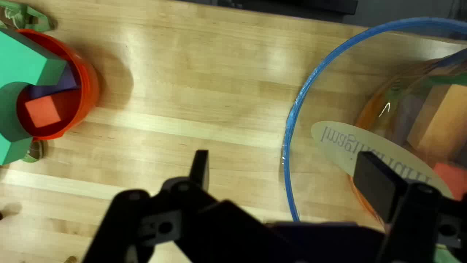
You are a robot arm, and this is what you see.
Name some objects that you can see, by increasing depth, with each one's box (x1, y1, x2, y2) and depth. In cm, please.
- orange block: [407, 84, 467, 160], 26.8 cm
- purple block: [391, 94, 424, 146], 30.0 cm
- clear plastic container: [288, 33, 467, 230], 30.8 cm
- green arch block: [0, 28, 66, 165], 30.9 cm
- orange block: [25, 89, 79, 128], 35.8 cm
- red bucket: [17, 29, 99, 141], 35.9 cm
- purple block: [28, 64, 78, 99], 38.3 cm

